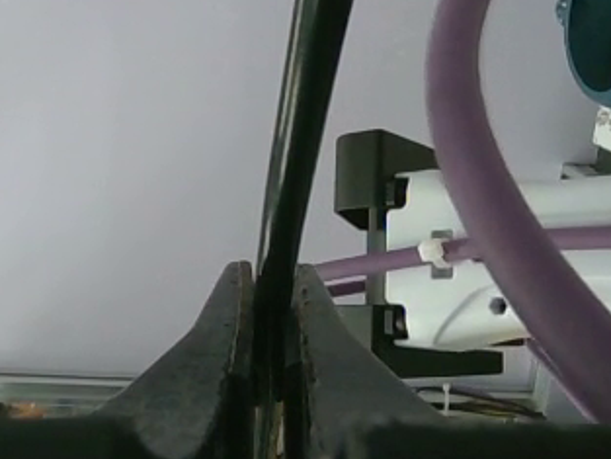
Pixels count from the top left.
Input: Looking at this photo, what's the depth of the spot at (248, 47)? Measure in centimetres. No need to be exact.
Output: 80
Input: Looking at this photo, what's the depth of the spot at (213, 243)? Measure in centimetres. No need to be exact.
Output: 87
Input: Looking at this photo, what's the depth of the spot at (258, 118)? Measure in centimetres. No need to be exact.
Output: 83
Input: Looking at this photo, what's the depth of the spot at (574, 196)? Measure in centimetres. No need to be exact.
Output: 24
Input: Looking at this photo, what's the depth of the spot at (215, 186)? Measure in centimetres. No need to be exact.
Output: 85
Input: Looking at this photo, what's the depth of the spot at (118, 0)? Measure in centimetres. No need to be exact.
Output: 78
